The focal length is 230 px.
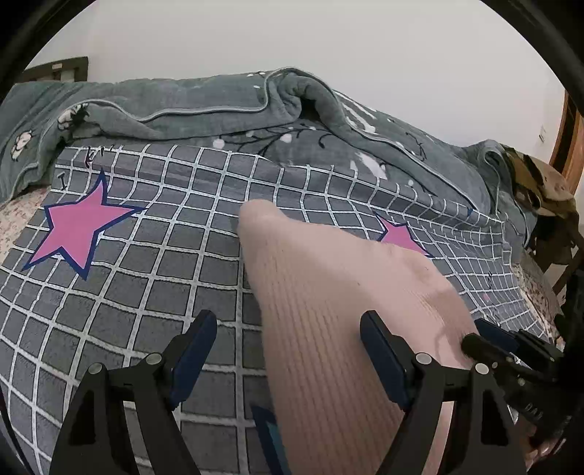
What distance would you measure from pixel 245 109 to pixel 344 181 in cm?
20.9

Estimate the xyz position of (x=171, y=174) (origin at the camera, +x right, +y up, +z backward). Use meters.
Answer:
(-0.165, 0.112, -0.271)

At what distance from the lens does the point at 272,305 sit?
0.439 feet

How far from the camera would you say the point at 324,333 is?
4.56 inches

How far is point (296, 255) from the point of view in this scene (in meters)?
0.17

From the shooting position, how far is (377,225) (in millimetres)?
335

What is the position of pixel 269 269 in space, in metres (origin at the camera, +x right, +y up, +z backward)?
(-0.013, -0.010, -0.154)

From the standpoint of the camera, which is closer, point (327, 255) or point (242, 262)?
point (327, 255)

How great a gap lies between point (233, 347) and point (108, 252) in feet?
0.53

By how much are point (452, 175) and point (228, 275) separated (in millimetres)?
537

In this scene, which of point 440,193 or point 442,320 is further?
point 440,193

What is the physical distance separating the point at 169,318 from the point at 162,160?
0.22 meters

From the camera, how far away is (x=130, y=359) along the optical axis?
4.67 inches

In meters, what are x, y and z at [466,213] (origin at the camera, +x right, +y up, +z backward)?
(0.397, 0.091, -0.381)

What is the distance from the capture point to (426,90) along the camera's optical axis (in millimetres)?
544

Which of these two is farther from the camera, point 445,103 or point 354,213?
point 445,103

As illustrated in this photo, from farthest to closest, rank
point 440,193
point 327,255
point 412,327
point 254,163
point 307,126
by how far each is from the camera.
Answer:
point 440,193, point 307,126, point 254,163, point 327,255, point 412,327

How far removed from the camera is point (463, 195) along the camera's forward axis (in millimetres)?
400

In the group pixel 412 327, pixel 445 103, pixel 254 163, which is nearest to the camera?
pixel 412 327

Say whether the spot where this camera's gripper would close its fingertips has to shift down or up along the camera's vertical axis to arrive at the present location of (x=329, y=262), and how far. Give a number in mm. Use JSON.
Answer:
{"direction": "up", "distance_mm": 28}

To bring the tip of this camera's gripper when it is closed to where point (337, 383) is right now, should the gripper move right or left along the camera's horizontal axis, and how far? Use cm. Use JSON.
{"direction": "right", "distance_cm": 2.4}

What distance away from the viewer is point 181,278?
18.8 centimetres

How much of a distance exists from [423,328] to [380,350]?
0.07 meters

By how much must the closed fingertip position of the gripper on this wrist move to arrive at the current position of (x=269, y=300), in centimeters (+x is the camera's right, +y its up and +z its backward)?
(-1.2, 0.6, -0.6)

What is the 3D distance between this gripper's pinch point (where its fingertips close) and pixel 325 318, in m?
0.02

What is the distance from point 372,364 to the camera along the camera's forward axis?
10.2cm

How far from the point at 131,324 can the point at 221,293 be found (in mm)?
85
